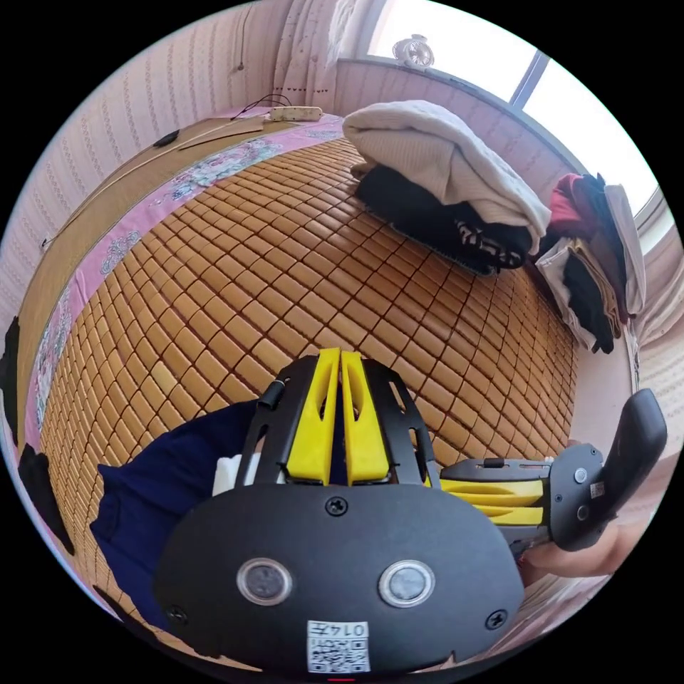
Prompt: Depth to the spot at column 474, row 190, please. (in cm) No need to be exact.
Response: 17 cm.

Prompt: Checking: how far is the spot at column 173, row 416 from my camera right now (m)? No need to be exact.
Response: 0.17 m.

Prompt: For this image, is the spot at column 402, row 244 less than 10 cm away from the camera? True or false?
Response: False.

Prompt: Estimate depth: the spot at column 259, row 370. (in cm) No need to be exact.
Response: 21 cm.

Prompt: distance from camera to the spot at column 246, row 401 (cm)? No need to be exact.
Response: 19 cm.

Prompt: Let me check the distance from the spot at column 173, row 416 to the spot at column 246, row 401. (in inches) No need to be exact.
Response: 4 in.

